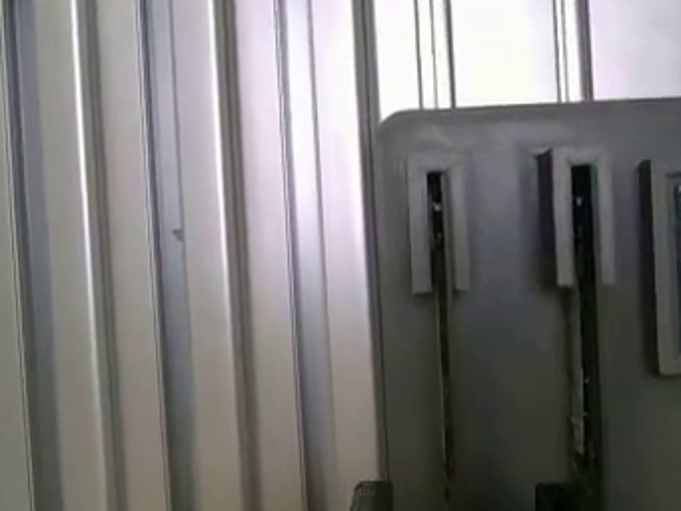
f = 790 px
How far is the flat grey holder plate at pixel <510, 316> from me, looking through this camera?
approximately 215 millimetres
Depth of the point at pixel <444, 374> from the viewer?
approximately 217 millimetres
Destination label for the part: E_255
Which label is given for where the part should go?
The part should go to E_255.
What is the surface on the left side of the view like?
It is a pale, shiny surface with long parallel ridges and grooves.
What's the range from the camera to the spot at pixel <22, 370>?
approximately 231 millimetres
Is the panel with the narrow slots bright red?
No, the panel with the slots is grey.
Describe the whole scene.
A grey panel with a rounded corner takes up the right side, with raised frames around narrow dark slots. Behind it and to the left is a light, ridged surface that catches bright light near the top. Two dark tips poke in at the bottom edge, probably part of the gripper.
